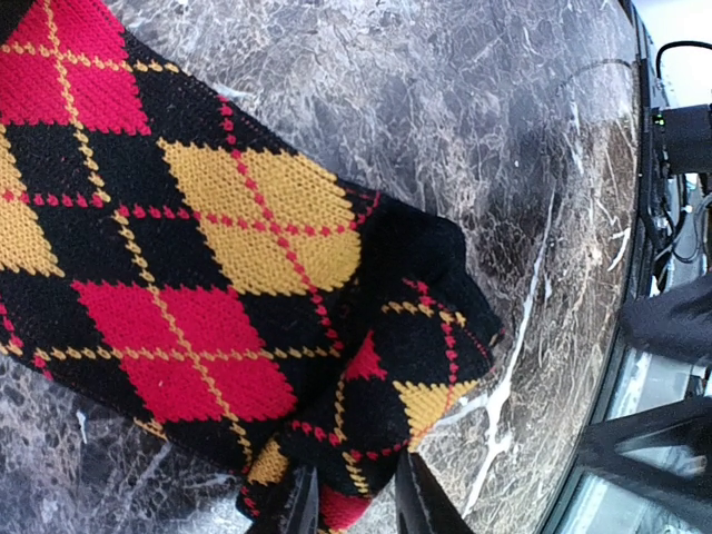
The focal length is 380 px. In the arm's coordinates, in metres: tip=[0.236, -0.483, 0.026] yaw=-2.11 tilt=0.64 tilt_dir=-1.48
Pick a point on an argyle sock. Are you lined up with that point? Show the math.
Argyle sock: at (278, 317)
Going straight down, the gripper lands at: (355, 470)
Error right in the image ≈ -0.016 m
Error up in the image ≈ 0.043 m
Image right, in the arm's axes = (cos(yaw), sin(yaw)) = (cos(-2.11), sin(-2.11)) = (-0.513, -0.858)
Image up, in the arm's axes = (-sin(yaw), cos(yaw)) = (0.858, -0.513)
Move = error right * image right + error up * image up = -0.016 * (-0.513, -0.858) + 0.043 * (0.858, -0.513) = (0.045, -0.008) m
New position = tip + move = (0.236, -0.483) + (0.045, -0.008) = (0.281, -0.491) m
Distance to move = sqrt(0.045^2 + (-0.008)^2) = 0.046 m
Lined up (within 0.02 m)? 0.046 >= 0.02, so no
